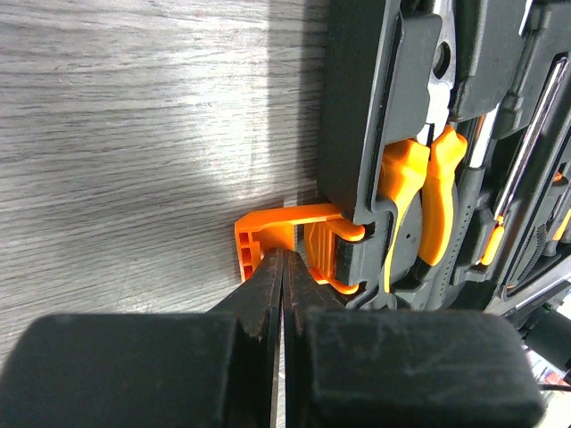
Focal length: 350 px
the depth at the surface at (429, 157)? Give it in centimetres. 14.4
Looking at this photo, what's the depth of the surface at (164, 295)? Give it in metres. 0.135
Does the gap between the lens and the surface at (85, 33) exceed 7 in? no
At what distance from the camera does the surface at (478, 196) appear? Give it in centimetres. 19.1
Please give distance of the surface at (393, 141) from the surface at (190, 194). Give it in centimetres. 7.3
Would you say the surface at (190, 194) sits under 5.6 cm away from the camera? no
